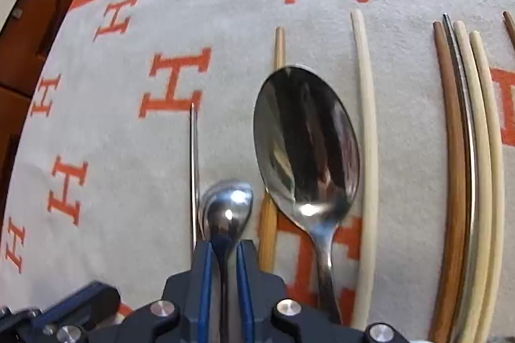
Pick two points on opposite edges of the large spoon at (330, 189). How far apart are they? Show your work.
Real size ≈ 3.5 cm
Opposite edges: (273, 202), (362, 183)
Apparent size = √((362 − 273)² + (202 − 183)²) = 91 px
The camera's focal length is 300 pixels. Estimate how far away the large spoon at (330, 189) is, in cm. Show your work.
Depth = focal length × real size ÷ apparent size = 300 × 3.5 ÷ 91 = 11.5 cm
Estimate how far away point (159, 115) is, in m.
0.171
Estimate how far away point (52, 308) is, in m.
0.127
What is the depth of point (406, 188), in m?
0.101
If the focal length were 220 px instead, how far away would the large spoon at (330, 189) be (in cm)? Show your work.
Depth = focal length × real size ÷ apparent size = 220 × 3.5 ÷ 91 = 8.5 cm
